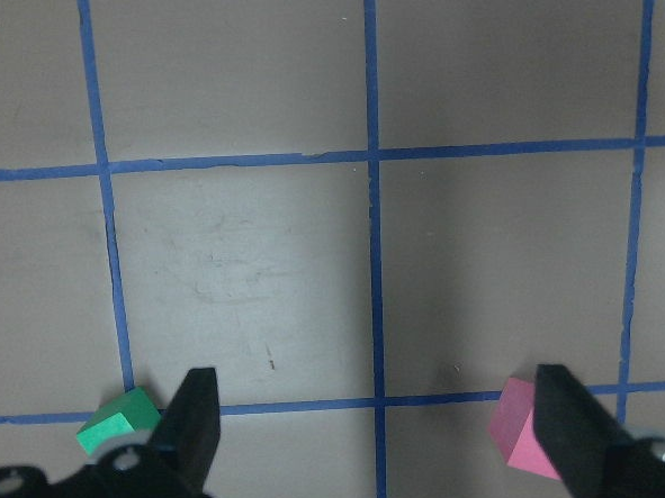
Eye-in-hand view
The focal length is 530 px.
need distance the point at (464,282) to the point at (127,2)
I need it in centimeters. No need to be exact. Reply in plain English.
About 38 centimeters, straight-line.
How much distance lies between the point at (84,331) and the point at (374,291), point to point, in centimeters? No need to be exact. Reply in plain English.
Estimated: 27 centimeters.
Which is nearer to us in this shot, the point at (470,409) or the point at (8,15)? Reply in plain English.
Closer: the point at (8,15)
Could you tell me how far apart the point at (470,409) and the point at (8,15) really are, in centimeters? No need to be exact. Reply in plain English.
55 centimeters or so.
